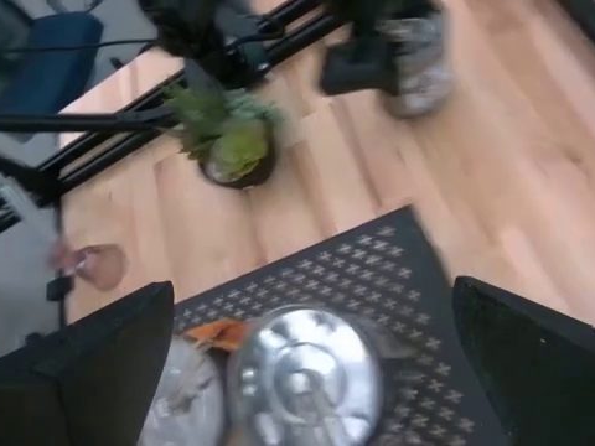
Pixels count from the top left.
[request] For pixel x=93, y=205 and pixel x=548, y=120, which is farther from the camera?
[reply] That would be pixel x=93, y=205.
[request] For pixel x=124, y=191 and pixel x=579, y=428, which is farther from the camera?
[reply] That would be pixel x=124, y=191.
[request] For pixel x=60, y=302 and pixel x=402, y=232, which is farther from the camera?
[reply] That would be pixel x=60, y=302.
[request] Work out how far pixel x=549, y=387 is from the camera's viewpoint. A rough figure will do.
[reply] I'd say 75 millimetres.
